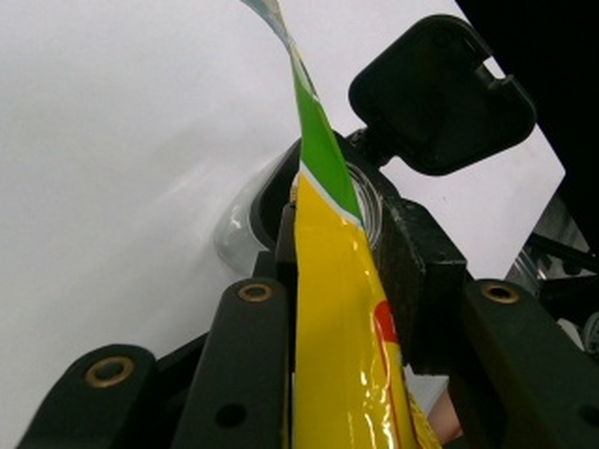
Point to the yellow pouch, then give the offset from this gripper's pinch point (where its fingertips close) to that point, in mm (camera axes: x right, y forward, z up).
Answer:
(336, 309), offset (-6, -34, -14)

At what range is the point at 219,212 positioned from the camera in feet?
0.881

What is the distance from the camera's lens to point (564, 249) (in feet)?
4.456

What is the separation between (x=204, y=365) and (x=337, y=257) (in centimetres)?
3.9

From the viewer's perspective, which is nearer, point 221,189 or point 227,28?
point 221,189

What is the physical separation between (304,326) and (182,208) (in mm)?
199

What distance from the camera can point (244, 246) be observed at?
10.57 inches

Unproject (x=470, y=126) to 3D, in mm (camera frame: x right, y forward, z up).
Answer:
(81, 190, 47)

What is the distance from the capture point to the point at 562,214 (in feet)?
4.863

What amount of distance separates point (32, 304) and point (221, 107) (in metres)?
0.165

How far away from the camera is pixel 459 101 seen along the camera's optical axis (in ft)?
0.604

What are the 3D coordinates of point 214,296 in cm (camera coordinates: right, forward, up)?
(-5.3, 25.6, -4.5)

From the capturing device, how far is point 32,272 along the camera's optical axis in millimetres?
214

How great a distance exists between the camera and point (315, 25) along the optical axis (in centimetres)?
33.9

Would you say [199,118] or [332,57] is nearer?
[199,118]

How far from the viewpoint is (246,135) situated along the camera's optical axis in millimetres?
289

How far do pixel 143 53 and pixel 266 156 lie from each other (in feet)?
0.340
